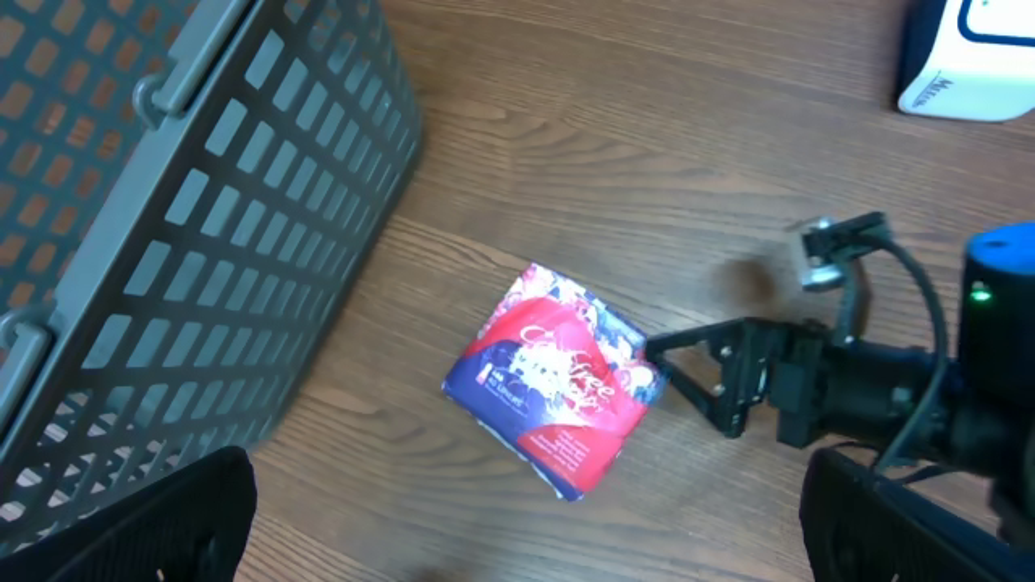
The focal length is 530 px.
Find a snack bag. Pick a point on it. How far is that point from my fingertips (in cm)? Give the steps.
Where the fingertips would meet: at (513, 478), depth ≈ 9.5 cm
Snack bag: at (552, 379), depth ≈ 37.0 cm
Forward = object depth - fingertip depth = 37.0 - 9.5 = 27.5 cm
Right of the fingertips ≈ 2.4 cm
Down from the fingertips ≈ 2.7 cm
Distance = √(forward² + right² + down²) = √(27.5² + 2.4² + 2.7²) = 27.7 cm
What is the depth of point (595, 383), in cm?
36.8
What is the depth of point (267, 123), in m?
0.26
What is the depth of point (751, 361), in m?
0.28
